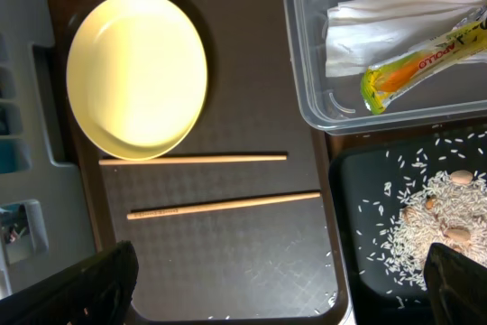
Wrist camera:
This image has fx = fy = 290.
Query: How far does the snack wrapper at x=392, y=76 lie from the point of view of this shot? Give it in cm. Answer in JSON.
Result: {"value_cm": 25.7}
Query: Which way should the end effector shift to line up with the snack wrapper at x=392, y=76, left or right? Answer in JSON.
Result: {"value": "right"}
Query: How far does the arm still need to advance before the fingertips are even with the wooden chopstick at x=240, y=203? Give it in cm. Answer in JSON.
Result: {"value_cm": 20.5}
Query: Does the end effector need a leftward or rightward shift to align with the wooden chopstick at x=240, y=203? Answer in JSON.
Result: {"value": "left"}
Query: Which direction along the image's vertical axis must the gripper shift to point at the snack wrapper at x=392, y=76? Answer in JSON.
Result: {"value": "up"}
